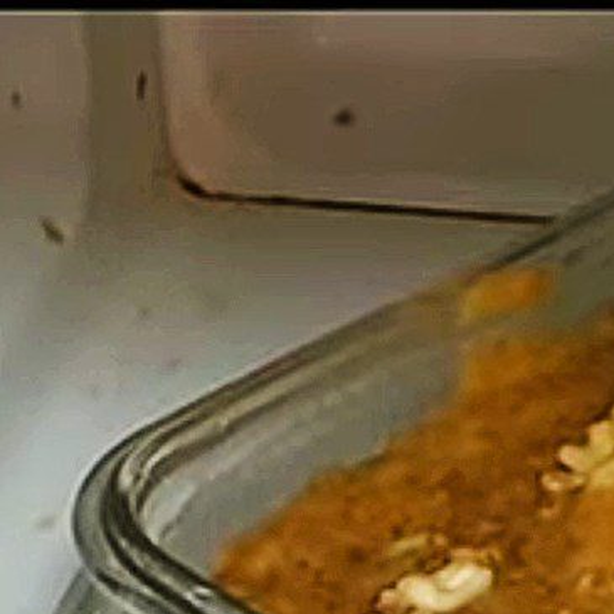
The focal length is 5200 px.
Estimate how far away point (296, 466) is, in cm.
74.2
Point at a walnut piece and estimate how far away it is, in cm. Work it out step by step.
Position in the image: (439, 587)
Opposite edges: (379, 608), (490, 569)
Size in pixels = sqrt((490 - 379)^2 + (608 - 569)^2) = 118 px
Real size ≈ 1.6 cm
Depth = focal length * real size / size in pixels = 5200 * 1.6 / 118 = 70.5 cm
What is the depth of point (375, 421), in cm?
75.1
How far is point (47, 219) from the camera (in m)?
0.82
